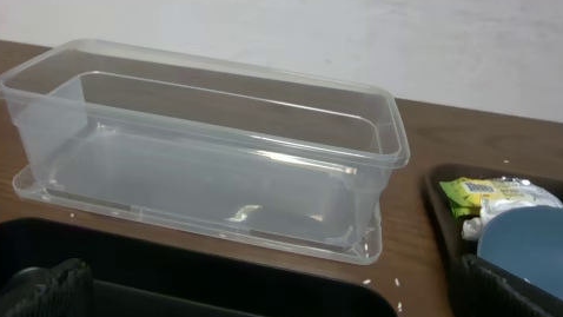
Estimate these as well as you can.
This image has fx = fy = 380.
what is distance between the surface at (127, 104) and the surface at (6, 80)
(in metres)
Approximately 0.127 m
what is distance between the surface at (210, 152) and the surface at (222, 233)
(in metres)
Approximately 0.077 m
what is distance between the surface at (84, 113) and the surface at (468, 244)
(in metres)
Approximately 0.338 m
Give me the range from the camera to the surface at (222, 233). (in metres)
Approximately 0.325 m
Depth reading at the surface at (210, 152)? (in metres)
Approximately 0.288 m
